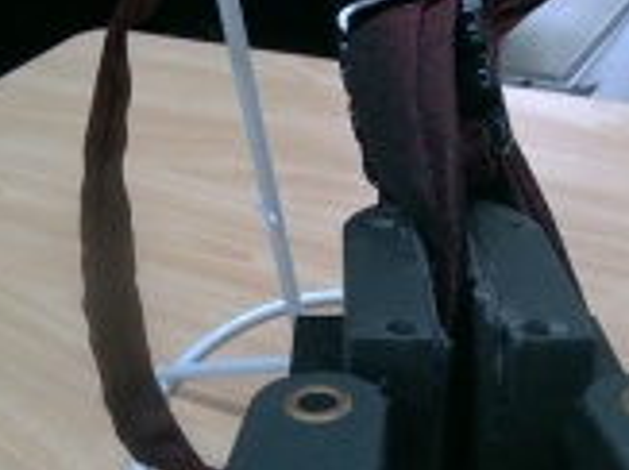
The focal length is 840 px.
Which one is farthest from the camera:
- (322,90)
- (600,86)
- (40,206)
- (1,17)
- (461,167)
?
(600,86)

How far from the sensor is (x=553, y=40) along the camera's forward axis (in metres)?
2.049

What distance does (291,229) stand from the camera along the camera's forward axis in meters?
0.402

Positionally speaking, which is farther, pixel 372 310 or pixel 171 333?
pixel 171 333

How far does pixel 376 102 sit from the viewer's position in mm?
104

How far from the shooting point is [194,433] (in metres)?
0.309

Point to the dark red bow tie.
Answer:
[430, 59]

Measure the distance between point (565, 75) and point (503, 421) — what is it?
1.945 m

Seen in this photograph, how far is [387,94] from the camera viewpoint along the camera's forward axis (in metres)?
0.102

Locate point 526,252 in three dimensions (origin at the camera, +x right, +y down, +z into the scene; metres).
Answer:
(0.024, 0.002, 0.091)

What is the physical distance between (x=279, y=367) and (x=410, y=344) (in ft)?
0.767

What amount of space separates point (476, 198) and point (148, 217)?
1.110 ft

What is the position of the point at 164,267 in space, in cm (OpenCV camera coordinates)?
(-6.9, 1.5, 39.5)

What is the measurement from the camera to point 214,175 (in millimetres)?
453

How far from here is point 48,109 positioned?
55.8 centimetres

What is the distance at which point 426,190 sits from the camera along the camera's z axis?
0.096 metres

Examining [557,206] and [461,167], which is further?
[557,206]

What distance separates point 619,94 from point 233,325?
1637 millimetres
